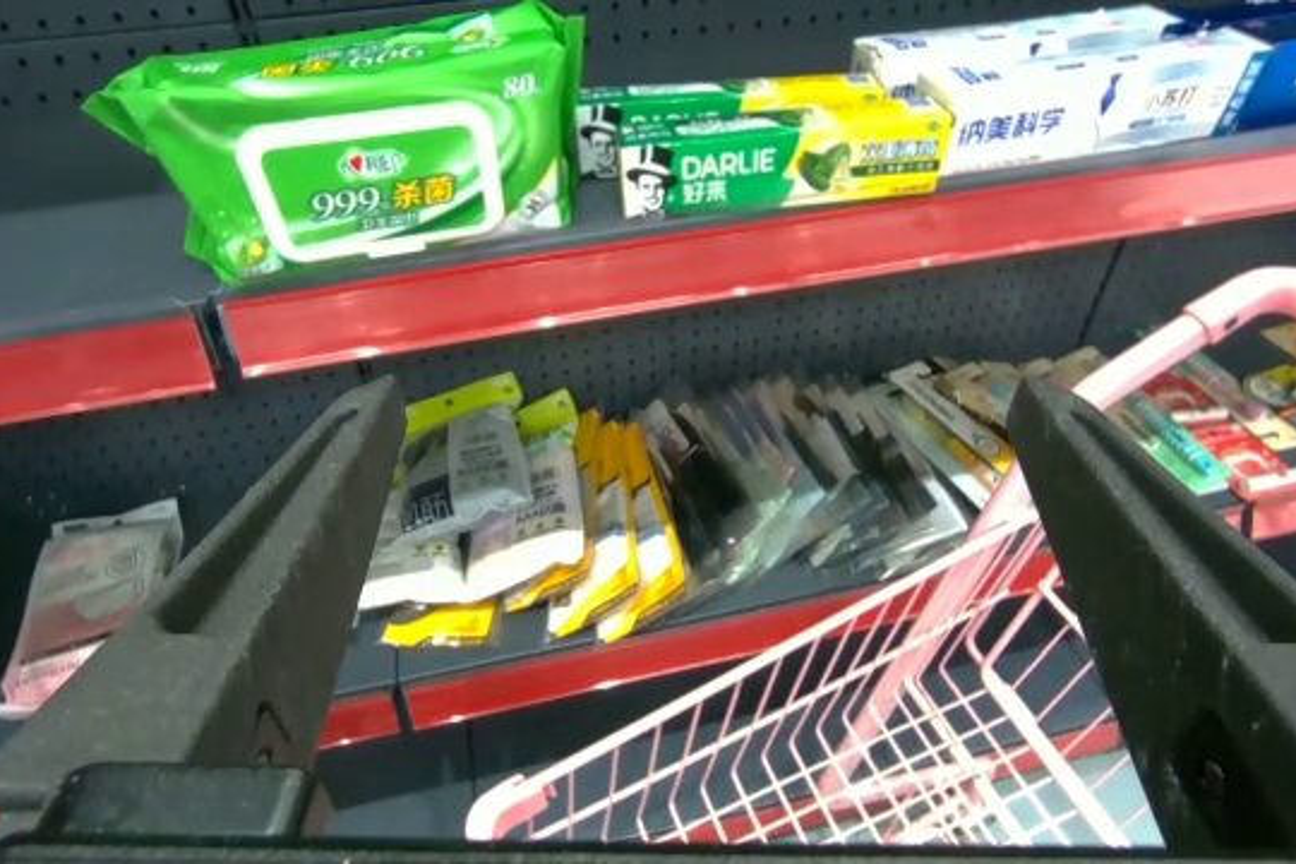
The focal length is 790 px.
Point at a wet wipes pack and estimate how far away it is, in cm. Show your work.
Pixel: (375, 142)
Endpoints: (168, 174), (574, 112)
Span in the image = √((574 - 168)² + (174 - 112)²) = 411 px
Real span ≈ 18.7 cm
Distance from the camera = focal length · real span / span in the image = 790 · 18.7 / 411 = 35.9 cm
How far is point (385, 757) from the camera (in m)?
0.979
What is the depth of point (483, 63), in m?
0.352
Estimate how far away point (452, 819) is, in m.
0.935
